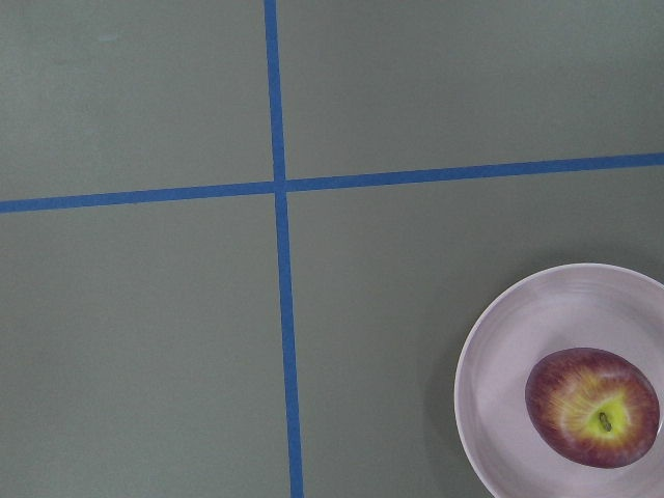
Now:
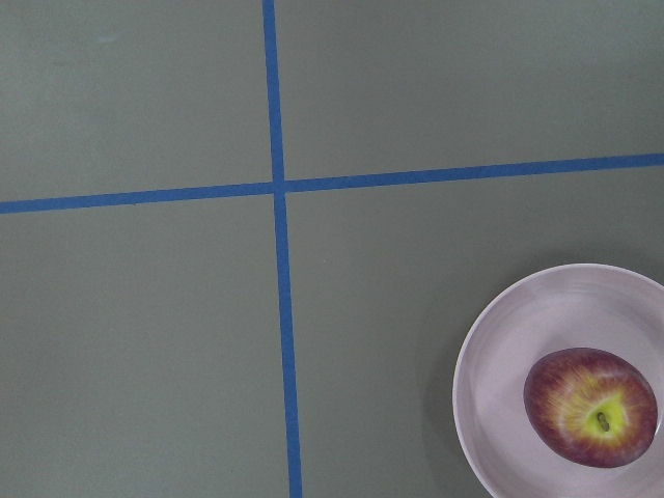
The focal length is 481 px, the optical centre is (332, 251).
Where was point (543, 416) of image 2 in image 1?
[544, 416]
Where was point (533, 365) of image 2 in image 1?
[535, 365]
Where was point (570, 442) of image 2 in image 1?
[571, 442]
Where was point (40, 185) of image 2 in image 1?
[41, 184]
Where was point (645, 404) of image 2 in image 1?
[647, 404]
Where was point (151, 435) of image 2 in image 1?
[152, 434]
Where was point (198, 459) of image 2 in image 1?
[199, 458]
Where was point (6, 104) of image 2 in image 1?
[7, 103]
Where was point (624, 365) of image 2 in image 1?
[626, 365]
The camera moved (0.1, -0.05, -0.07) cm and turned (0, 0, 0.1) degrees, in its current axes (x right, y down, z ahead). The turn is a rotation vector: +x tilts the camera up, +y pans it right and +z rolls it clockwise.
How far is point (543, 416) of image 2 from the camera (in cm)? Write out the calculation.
Match in image 1: (544, 416)
Lens distortion: small
With the camera's turn undone = (544, 416) rotated by (0, 0, -0.1) degrees = (544, 416)
Disparity in x = 544 - 543 = 1 px, too small to triangulate
Depth ≈ 32.1 cm
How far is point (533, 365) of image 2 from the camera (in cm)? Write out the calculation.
Match in image 1: (535, 365)
Lens distortion: small
With the camera's turn undone = (535, 365) rotated by (0, 0, -0.1) degrees = (535, 365)
Disparity in x = 535 - 533 = 2 px, too small to triangulate
Depth ≈ 36.2 cm
